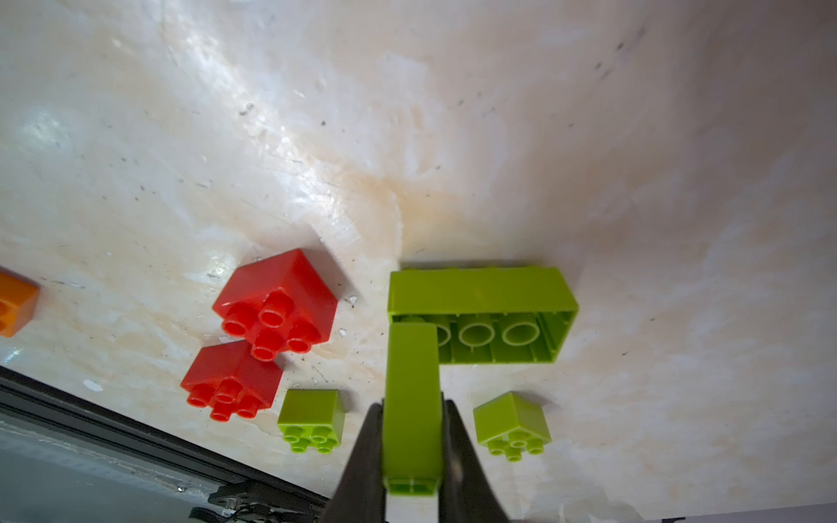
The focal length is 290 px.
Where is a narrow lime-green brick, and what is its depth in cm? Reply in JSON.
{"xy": [512, 431], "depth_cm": 16.7}
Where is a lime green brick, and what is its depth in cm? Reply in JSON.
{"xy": [501, 314], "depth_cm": 10.7}
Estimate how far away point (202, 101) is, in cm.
8.1
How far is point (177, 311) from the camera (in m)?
0.14
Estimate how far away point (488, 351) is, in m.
0.12
